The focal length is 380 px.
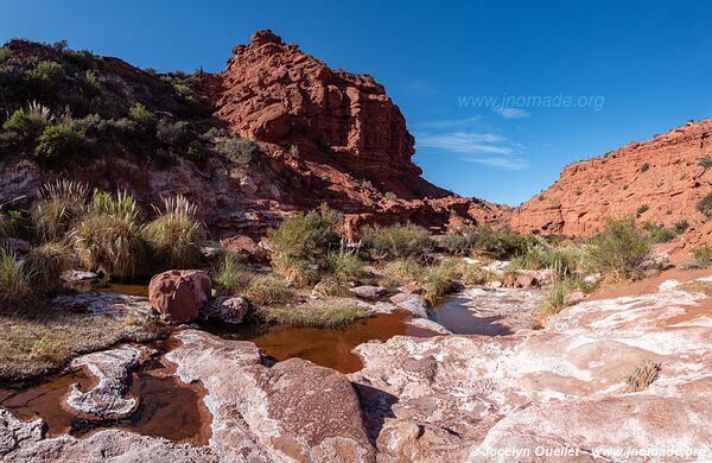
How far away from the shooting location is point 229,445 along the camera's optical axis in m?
3.05

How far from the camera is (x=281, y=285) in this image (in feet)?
29.4

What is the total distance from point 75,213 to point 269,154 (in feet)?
56.8

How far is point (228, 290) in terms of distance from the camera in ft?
27.5

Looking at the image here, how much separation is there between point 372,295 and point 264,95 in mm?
25320

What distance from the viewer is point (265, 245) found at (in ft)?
46.6

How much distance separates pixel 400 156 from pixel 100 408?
37.0 m

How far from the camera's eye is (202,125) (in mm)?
27391

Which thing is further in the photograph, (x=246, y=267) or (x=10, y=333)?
(x=246, y=267)

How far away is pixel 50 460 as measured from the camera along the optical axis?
8.91ft

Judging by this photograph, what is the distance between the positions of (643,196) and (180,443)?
1501 inches

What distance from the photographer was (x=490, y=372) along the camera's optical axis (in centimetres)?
451

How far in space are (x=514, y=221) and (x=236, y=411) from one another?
1617 inches

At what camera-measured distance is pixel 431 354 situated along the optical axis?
5156 mm

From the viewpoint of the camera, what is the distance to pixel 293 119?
3027 centimetres

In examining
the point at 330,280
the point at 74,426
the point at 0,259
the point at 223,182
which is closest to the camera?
the point at 74,426

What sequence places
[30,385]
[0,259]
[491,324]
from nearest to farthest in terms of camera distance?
[30,385] → [0,259] → [491,324]

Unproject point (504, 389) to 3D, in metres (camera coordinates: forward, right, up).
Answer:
(4.14, 1.63, -1.73)

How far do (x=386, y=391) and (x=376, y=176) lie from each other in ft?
99.1

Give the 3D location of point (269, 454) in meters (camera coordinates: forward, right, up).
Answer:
(2.96, -0.67, -1.74)

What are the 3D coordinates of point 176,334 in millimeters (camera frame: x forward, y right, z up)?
(5902, -2806, -1602)

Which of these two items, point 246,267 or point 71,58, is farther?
point 71,58
